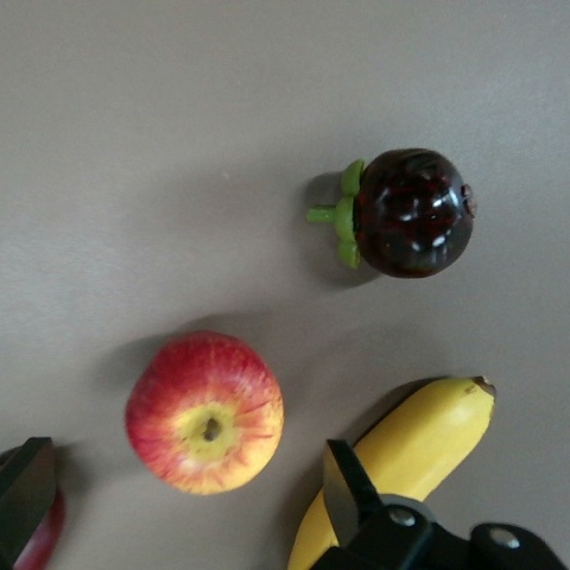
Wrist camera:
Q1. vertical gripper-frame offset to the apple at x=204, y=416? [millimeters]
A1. Up: 5 millimeters

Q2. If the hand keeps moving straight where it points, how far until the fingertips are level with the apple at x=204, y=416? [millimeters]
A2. 35 millimeters

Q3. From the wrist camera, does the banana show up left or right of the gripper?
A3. Right

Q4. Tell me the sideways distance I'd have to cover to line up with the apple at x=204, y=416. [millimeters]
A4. Right: 5 millimeters

